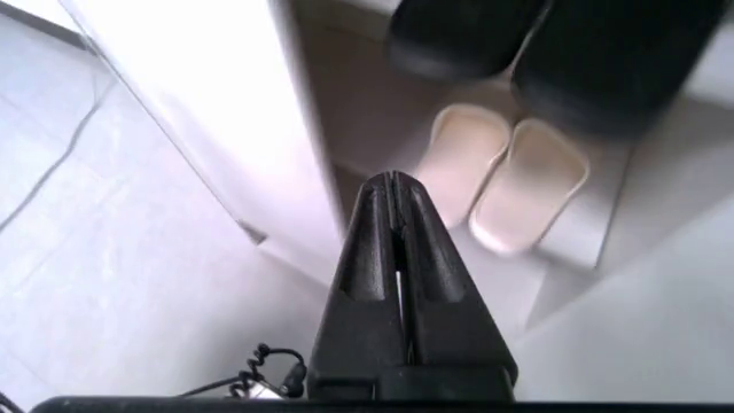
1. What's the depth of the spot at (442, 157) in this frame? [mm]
Approximately 442 mm
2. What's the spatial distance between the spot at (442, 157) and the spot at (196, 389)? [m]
Approximately 0.636 m
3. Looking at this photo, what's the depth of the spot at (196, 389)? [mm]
Approximately 705 mm
